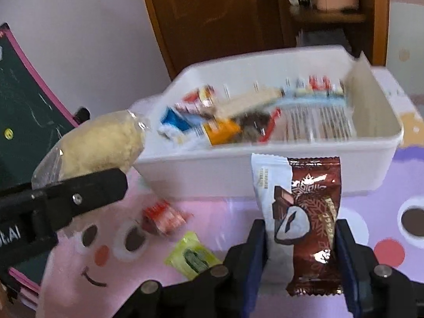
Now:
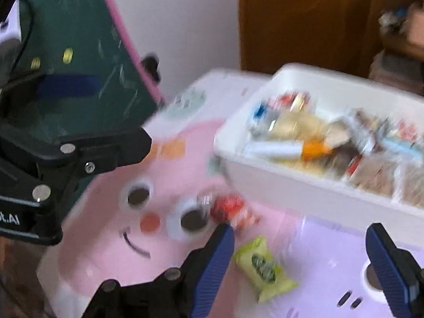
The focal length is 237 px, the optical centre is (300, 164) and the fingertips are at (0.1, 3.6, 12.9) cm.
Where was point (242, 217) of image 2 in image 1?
[168, 220]
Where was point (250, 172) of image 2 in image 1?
[160, 170]
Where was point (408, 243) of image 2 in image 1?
[352, 190]
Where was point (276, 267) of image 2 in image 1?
[208, 256]
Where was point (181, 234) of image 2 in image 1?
[127, 256]
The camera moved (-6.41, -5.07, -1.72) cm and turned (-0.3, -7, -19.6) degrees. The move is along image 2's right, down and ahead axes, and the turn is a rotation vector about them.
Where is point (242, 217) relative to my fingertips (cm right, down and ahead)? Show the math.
Same point in image 1: (168, 220)
Lens distortion: too large to triangulate
Depth by eye: about 26.8 cm
Right of the camera: about -6.8 cm
Down from the camera: about 6.2 cm
Offset = (right, down, depth) - fingertips = (-6.8, 6.2, 26.8) - (0.1, 3.6, 12.9) = (-6.9, 2.6, 13.9) cm
If I closed now, would that point be between the fingertips? no
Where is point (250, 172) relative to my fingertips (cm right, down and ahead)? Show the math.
Same point in image 1: (160, 170)
Lens distortion: too large to triangulate
Depth by eye: about 26.4 cm
Right of the camera = (x - centre x) * depth / focal length = (250 - 300) * 26.4 / 237 = -5.6 cm
Down from the camera = (y - centre y) * depth / focal length = (172 - 164) * 26.4 / 237 = 0.9 cm
Offset = (right, down, depth) - fingertips = (-5.6, 0.9, 26.4) - (0.1, 3.6, 12.9) = (-5.7, -2.7, 13.5) cm
If I closed now, would that point be between the fingertips? no
